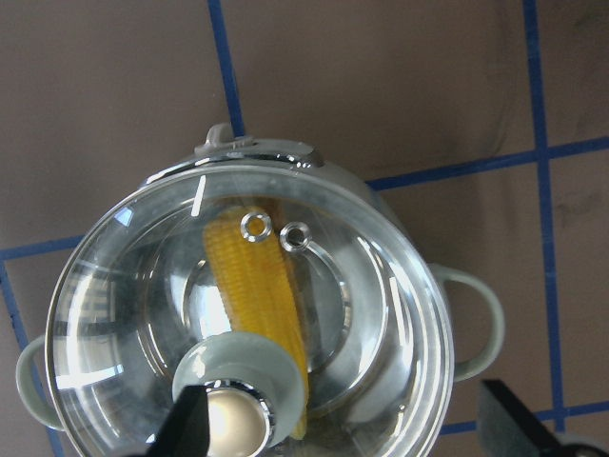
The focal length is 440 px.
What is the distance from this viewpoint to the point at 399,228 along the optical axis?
0.786ft

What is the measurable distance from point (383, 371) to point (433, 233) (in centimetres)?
12.5

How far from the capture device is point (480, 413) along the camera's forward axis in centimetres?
13.6

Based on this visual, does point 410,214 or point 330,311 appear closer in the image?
point 330,311

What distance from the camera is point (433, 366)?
0.262 m

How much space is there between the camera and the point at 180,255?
290 mm

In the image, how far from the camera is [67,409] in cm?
25.6

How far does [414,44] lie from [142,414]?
0.324m

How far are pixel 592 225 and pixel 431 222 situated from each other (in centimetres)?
13.1

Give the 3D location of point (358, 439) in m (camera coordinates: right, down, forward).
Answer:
(0.032, 0.144, 0.295)

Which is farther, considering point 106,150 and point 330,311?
point 106,150

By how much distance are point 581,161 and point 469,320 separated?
6.20 inches

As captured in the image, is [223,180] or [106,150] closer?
[223,180]

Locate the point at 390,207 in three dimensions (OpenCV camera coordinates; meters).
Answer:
(0.066, -0.015, 0.361)

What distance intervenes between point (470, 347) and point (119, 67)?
1.225 feet

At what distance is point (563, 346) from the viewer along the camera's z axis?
38.2cm

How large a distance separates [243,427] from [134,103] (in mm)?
267

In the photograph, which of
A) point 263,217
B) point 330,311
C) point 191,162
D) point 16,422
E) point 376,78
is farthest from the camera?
point 16,422

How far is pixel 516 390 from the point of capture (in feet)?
1.287

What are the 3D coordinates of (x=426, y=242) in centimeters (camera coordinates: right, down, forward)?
(9.7, 1.4, 36.7)

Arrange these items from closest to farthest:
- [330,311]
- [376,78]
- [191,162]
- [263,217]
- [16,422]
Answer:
[191,162]
[263,217]
[330,311]
[376,78]
[16,422]

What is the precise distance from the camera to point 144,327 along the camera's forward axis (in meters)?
0.294

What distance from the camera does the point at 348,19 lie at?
1.090 feet
